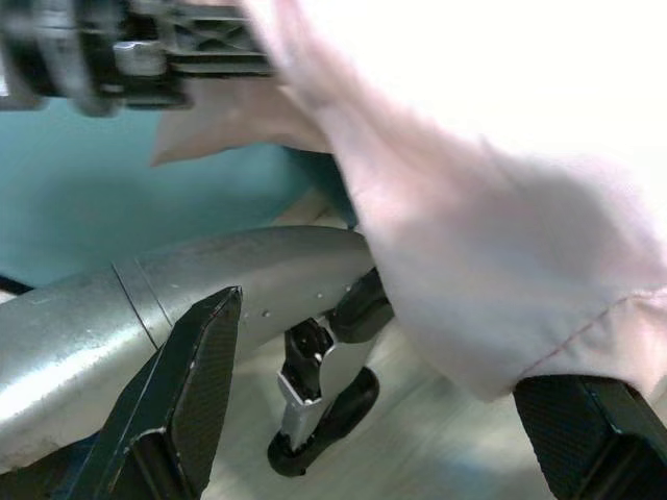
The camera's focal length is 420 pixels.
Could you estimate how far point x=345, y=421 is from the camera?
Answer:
23.5in
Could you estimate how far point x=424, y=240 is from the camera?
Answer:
3.8in
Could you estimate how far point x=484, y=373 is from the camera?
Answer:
3.3in
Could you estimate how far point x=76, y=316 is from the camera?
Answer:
9.5in
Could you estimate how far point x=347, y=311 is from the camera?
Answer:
15.1in
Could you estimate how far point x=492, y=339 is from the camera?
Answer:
3.2in
